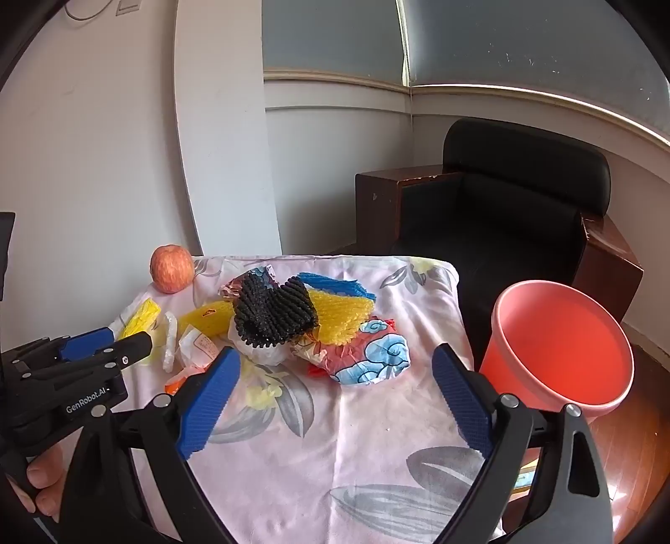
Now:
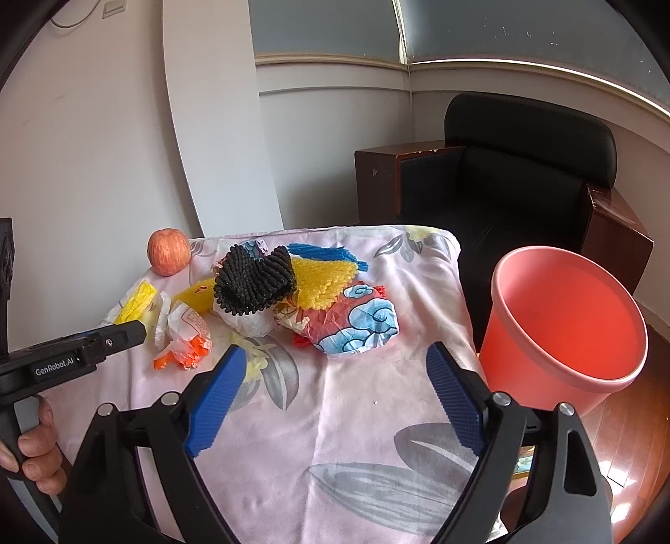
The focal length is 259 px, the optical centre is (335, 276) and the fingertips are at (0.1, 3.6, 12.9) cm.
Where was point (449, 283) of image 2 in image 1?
[452, 317]
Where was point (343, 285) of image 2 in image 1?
[361, 322]
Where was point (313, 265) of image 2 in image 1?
[330, 299]
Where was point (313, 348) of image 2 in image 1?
[327, 378]
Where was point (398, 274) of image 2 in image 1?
[404, 306]
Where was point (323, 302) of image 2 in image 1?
[344, 338]
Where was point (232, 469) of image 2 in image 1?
[253, 493]
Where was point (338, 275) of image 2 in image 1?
[358, 312]
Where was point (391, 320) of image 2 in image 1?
[403, 354]
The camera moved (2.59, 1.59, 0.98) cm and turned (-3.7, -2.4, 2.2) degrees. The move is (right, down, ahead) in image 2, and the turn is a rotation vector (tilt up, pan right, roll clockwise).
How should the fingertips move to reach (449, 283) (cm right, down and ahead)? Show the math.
Match in image 1: (452, 317)
Lens distortion: too large to triangulate
Estimated depth ≈ 27.4 cm
Right of the camera ≈ 13.0 cm
Down from the camera ≈ 0.9 cm
From the fingertips = (right, down, depth) - fingertips = (13.0, 0.9, 27.4) - (0.1, 3.6, 12.9) = (12.9, -2.7, 14.5) cm
Is that point where the fingertips would close? no
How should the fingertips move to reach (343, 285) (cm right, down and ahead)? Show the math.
Match in image 1: (361, 322)
Lens distortion: small
Without the rotation = (361, 322) rotated by (3.7, 2.4, -2.2) degrees = (373, 304)
Parallax in x = 373 - 343 = 30 px
Pixels from centre = 373 - 335 = 38 px
Depth = (focal length × move right - pixels from centre × move ahead) / parallax = (259 × 2.59 - 38 × 0.98) / 30 = (670.81 - 37.24) / 30 = 633.57 / 30 = 21.1 cm
Right of the camera = (x - centre x) × depth / focal length = (343 - 335) × 21.1 / 259 = 0.7 cm
Down from the camera = (y - centre y) × depth / focal length = (285 - 276) × 21.1 / 259 = 0.7 cm
From the fingertips = (right, down, depth) - fingertips = (0.7, 0.7, 21.1) - (0.1, 3.6, 12.9) = (0.6, -2.9, 8.2) cm
Is that point where the fingertips would close? no
